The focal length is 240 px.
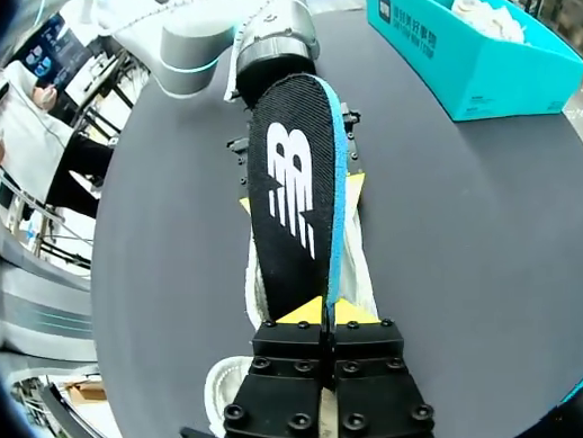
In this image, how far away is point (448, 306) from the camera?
0.18m

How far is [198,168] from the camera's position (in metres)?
0.32

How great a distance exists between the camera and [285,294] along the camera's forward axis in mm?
128

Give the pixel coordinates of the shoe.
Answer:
(361,273)

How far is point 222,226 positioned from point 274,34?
225 millimetres

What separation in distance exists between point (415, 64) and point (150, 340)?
565 millimetres

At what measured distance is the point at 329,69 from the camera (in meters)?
0.34

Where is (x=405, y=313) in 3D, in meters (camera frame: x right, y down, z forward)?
(0.103, 0.090, 0.190)

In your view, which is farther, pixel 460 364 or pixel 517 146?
pixel 517 146

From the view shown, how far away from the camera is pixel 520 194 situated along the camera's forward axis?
0.608 feet

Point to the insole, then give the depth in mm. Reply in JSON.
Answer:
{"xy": [293, 193], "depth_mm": 116}

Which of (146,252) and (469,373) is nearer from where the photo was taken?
(469,373)

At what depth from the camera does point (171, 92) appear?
0.994 feet

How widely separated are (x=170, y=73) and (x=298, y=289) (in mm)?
338

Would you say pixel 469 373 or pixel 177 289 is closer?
pixel 469 373

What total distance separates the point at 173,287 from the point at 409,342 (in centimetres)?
27.2

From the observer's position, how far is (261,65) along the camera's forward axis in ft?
0.50

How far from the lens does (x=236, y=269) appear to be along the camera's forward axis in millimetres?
251

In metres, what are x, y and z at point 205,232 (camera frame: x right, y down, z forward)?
(-0.107, 0.017, 0.279)
